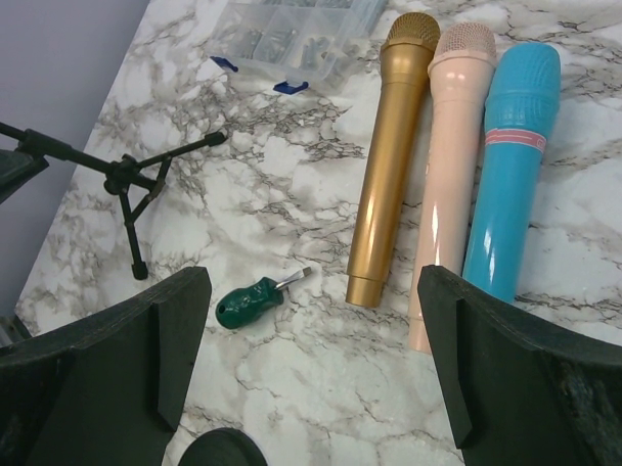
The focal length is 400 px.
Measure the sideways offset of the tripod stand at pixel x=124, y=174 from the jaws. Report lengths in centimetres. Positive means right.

-22.8

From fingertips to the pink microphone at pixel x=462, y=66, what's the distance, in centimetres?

20.3

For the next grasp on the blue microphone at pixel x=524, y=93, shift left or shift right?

right

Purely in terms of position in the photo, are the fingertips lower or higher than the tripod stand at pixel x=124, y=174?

lower

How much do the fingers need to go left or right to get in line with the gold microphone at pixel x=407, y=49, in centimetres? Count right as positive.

6.7

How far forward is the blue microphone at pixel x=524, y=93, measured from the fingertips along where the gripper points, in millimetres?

139

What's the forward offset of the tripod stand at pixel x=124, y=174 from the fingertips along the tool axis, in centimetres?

25.8

